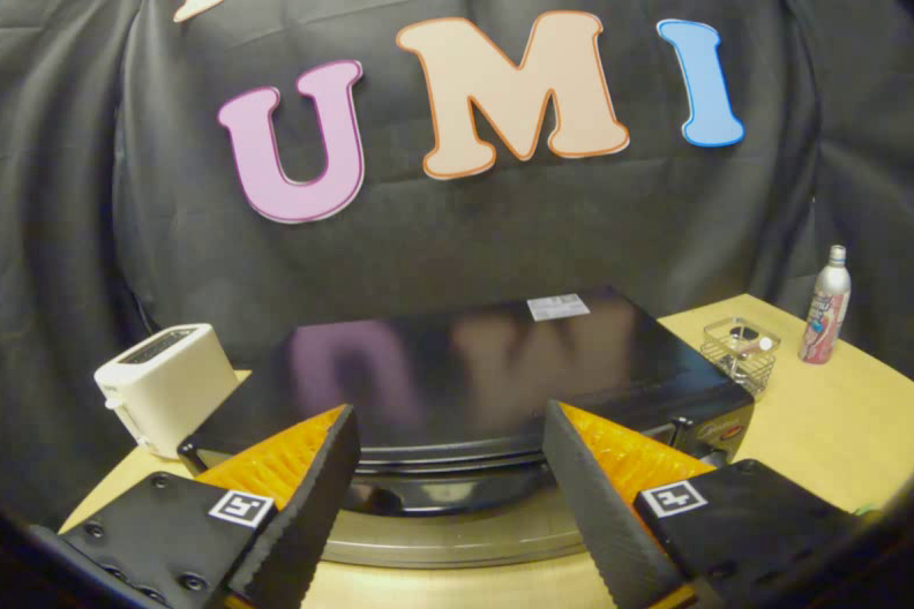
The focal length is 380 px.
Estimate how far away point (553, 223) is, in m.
0.630
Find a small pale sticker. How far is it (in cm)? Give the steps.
Position in the image: (556, 307)
Edges: (528, 311), (586, 303)
Span in the image = sqrt((586 - 528)^2 + (311 - 303)^2) = 59 px
True span: about 5.4 cm
Depth = focal length * true span / span in the image = 380 * 5.4 / 59 = 34.8 cm
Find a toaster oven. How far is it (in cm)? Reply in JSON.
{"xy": [456, 375], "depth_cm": 23.4}
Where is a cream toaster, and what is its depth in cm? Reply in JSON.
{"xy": [159, 384], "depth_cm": 33.8}
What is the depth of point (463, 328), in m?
0.313
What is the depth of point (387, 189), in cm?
61.9
